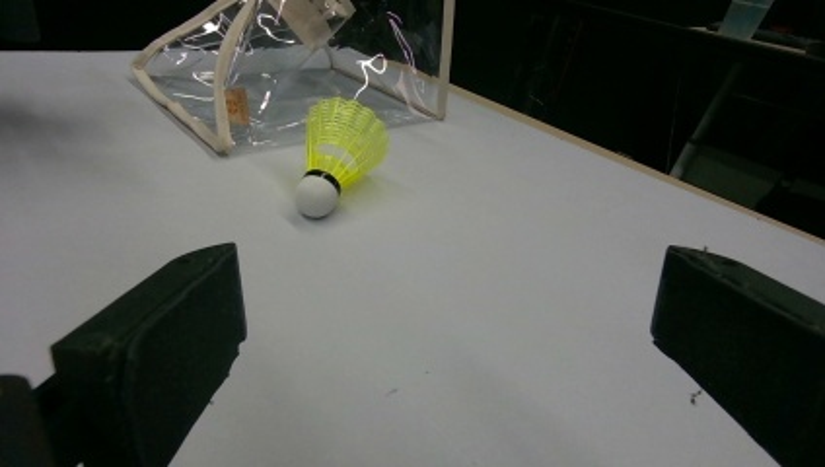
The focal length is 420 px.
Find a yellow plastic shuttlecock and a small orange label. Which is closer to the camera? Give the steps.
Yellow plastic shuttlecock: at (347, 141), depth ~ 28.3 cm
Small orange label: at (236, 94), depth ~ 34.0 cm
Comparison: 28.3 < 34.0
Closer: yellow plastic shuttlecock
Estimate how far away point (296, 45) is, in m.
0.438
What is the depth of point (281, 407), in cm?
16.4
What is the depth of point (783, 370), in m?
0.067
